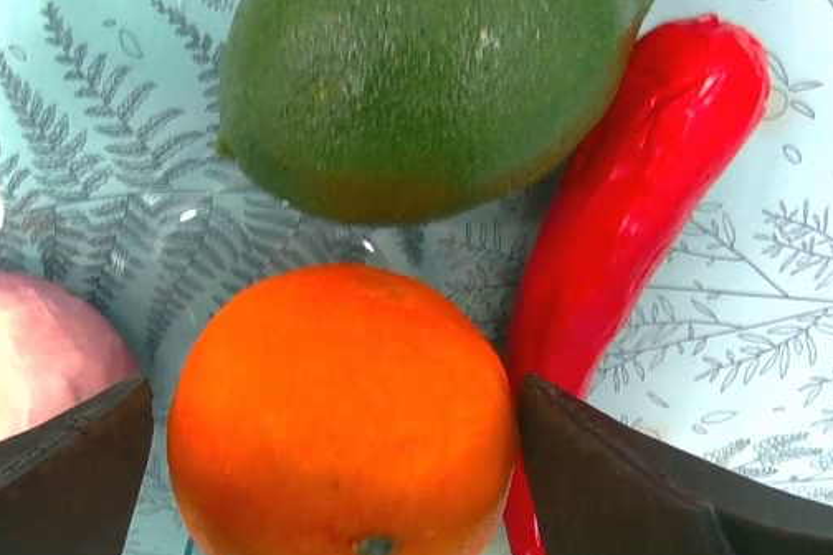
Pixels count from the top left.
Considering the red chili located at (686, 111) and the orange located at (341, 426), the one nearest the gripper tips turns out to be the orange.
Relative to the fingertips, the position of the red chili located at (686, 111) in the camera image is higher.
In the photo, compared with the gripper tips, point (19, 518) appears lower.
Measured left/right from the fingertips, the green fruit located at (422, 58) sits 1.5 cm right.
